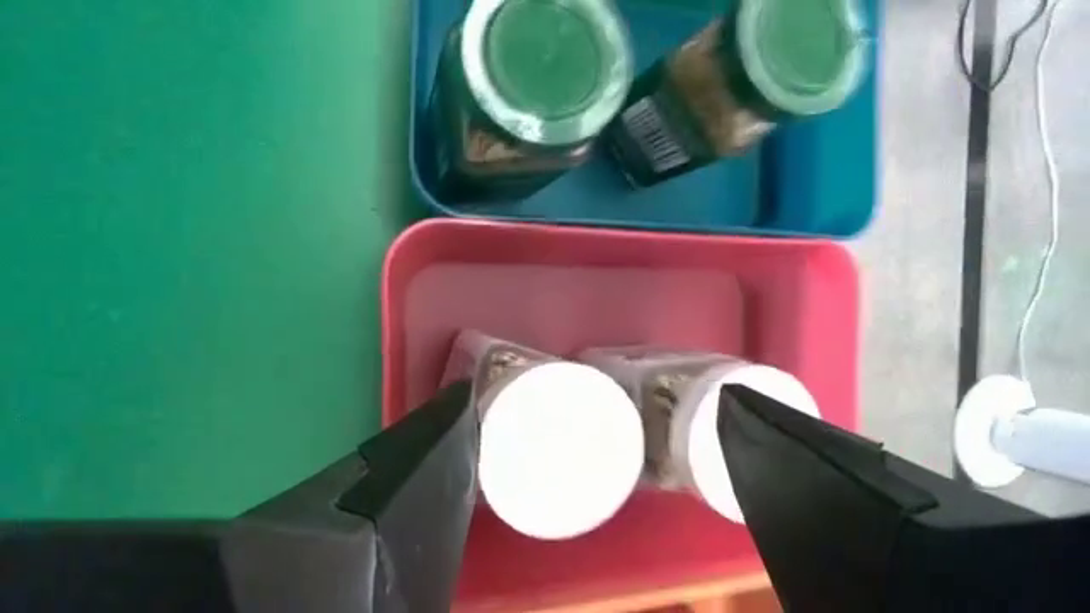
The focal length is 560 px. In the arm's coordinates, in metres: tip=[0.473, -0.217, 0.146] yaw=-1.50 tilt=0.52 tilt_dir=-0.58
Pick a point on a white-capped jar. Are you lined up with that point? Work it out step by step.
White-capped jar: pixel (562, 428)
Spot straight below the gripper: (552, 387)
Error right in the picture ≈ 0.003 m
Error up in the picture ≈ -0.010 m
Picture right, in the arm's axes = (cos(yaw), sin(yaw)) = (cos(-1.50), sin(-1.50)) = (0.071, -0.997)
Picture up, in the arm's axes = (-sin(yaw), cos(yaw)) = (0.997, 0.071)
Move = error right × picture right + error up × picture up = 0.003 × (0.071, -0.997) + (-0.010) × (0.997, 0.071) = (-0.010, -0.004) m
Goal = tip + move = (0.473, -0.217) + (-0.010, -0.004) = (0.463, -0.221) m
Length of the move = √((-0.010)² + (-0.004)²) = 0.011 m
Lined up (within 0.02 m)? 0.011 < 0.02, so yes
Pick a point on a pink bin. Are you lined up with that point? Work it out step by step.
Pink bin: pixel (566, 290)
Spot straight below the gripper: (552, 387)
Error right in the picture ≈ 0.040 m
Error up in the picture ≈ 0.033 m
Picture right, in the arm's axes = (cos(yaw), sin(yaw)) = (cos(-1.50), sin(-1.50)) = (0.071, -0.997)
Picture up, in the arm's axes = (-sin(yaw), cos(yaw)) = (0.997, 0.071)
Move = error right × picture right + error up × picture up = 0.040 × (0.071, -0.997) + 0.033 × (0.997, 0.071) = (0.036, -0.038) m
Goal = tip + move = (0.473, -0.217) + (0.036, -0.038) = (0.509, -0.255) m
Length of the move = √(0.036² + (-0.038)²) = 0.052 m
Lined up (within 0.02 m)? 0.052 ≥ 0.02, so no
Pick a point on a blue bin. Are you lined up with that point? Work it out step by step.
Blue bin: pixel (792, 189)
Spot straight below the gripper: (552, 387)
Error right in the picture ≈ 0.144 m
Error up in the picture ≈ 0.083 m
Picture right, in the arm's axes = (cos(yaw), sin(yaw)) = (cos(-1.50), sin(-1.50)) = (0.071, -0.997)
Picture up, in the arm's axes = (-sin(yaw), cos(yaw)) = (0.997, 0.071)
Move = error right × picture right + error up × picture up = 0.144 × (0.071, -0.997) + 0.083 × (0.997, 0.071) = (0.093, -0.138) m
Goal = tip + move = (0.473, -0.217) + (0.093, -0.138) = (0.566, -0.355) m
Length of the move = √(0.093² + (-0.138)²) = 0.166 m
Lined up (within 0.02 m)? 0.166 ≥ 0.02, so no
